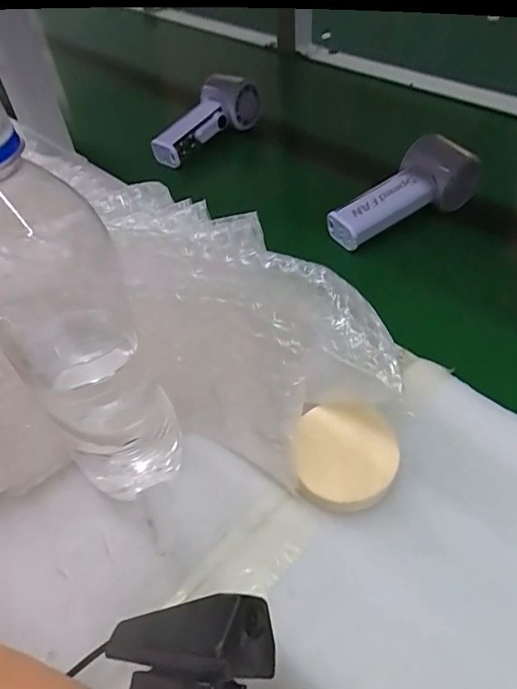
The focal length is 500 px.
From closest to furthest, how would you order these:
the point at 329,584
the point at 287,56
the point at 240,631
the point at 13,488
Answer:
the point at 240,631 → the point at 329,584 → the point at 13,488 → the point at 287,56

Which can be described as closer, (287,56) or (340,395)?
(340,395)

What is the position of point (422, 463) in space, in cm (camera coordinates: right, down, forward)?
(10.3, 7.5, 31.6)

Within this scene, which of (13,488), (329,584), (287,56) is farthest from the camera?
(287,56)

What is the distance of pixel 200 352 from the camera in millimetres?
290

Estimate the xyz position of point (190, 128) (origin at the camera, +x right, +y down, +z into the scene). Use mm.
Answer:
(-83, -265, 613)

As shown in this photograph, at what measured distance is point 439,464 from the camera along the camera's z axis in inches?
12.42

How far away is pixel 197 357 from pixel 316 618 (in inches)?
6.16

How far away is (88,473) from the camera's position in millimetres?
299

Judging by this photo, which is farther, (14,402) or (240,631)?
(14,402)

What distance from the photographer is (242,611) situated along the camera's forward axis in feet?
0.624

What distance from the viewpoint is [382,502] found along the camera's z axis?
0.981ft

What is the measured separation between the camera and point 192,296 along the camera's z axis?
257 millimetres

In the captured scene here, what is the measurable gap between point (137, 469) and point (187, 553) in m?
0.059

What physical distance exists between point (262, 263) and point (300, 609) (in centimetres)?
18.8

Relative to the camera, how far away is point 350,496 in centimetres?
28.3

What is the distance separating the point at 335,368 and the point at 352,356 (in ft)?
0.043

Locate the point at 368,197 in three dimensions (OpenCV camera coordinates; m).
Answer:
(0.102, -0.137, 0.465)

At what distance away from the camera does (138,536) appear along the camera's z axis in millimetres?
298

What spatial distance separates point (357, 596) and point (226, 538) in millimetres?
80

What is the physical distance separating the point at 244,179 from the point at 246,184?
1.4cm

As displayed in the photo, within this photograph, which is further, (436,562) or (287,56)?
(287,56)

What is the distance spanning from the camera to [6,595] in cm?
28.2
